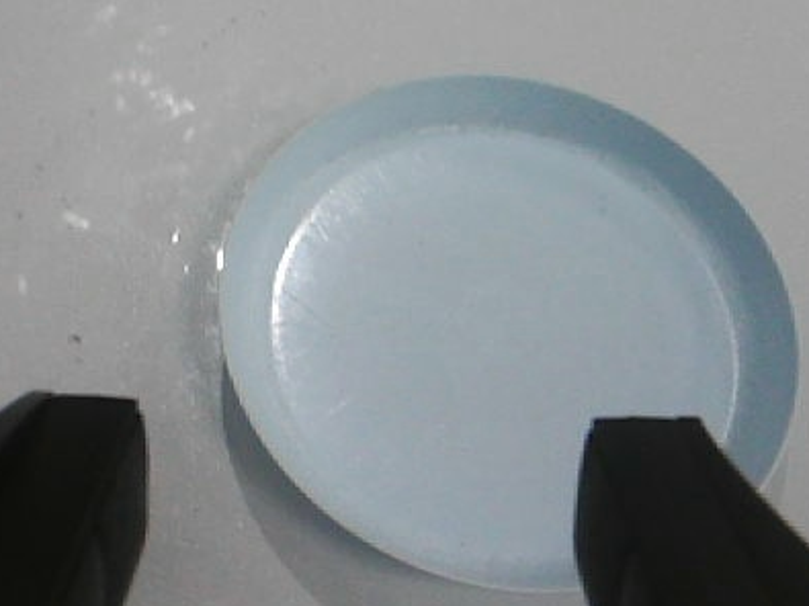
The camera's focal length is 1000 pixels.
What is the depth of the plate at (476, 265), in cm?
34.0
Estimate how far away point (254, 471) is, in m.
0.301
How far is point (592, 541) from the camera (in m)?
0.104
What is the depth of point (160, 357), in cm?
31.7
